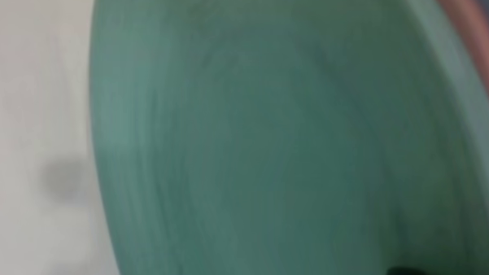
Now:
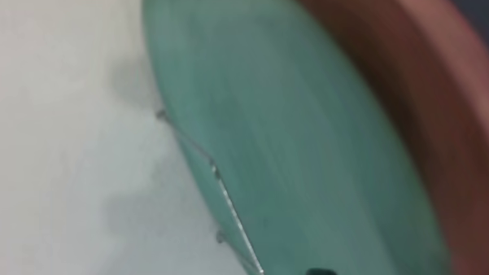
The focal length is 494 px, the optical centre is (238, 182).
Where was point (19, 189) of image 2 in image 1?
[75, 173]
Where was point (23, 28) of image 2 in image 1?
[66, 39]
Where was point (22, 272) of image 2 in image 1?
[83, 246]
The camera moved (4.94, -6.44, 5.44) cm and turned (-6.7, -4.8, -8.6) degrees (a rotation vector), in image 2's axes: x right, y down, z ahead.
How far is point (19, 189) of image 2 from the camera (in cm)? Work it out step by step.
In image 1: (75, 173)
Lens distortion: small
With the camera's turn undone = (75, 173) rotated by (6.7, 4.8, 8.6) degrees = (125, 95)
Disparity in x = 125 - 19 = 106 px
Pixels from centre = 125 - 238 = -113 px
Depth = (focal length * move right - pixels from centre * move ahead) / disparity = (494 * 4.94 - (-113) * 5.44) / 106 = (2440.36 - (-614.72)) / 106 = 3055.08 / 106 = 28.8 cm
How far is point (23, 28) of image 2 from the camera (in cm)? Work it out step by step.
In image 1: (66, 39)
Lens distortion: small
With the camera's turn undone = (66, 39) rotated by (6.7, 4.8, 8.6) degrees = (132, -44)
Disparity in x = 132 - 23 = 109 px
Pixels from centre = 132 - 238 = -106 px
Depth = (focal length * move right - pixels from centre * move ahead) / disparity = (494 * 4.94 - (-106) * 5.44) / 109 = (2440.36 - (-576.64)) / 109 = 3017 / 109 = 27.7 cm
